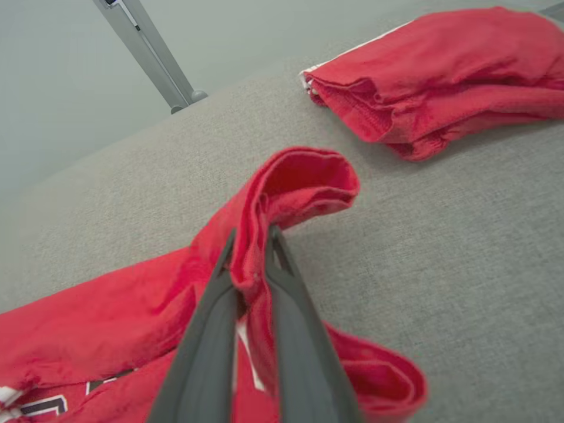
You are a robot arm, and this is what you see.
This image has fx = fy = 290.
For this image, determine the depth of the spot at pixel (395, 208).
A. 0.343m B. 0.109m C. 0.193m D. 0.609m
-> C. 0.193m
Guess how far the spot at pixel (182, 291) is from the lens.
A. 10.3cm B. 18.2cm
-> B. 18.2cm
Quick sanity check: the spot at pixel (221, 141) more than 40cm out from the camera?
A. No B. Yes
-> A. No
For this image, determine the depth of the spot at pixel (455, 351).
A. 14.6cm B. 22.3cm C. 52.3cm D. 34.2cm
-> A. 14.6cm
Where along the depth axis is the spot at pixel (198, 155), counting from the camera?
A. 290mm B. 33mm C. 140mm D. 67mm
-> A. 290mm
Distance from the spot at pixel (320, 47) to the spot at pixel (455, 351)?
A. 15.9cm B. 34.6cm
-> B. 34.6cm
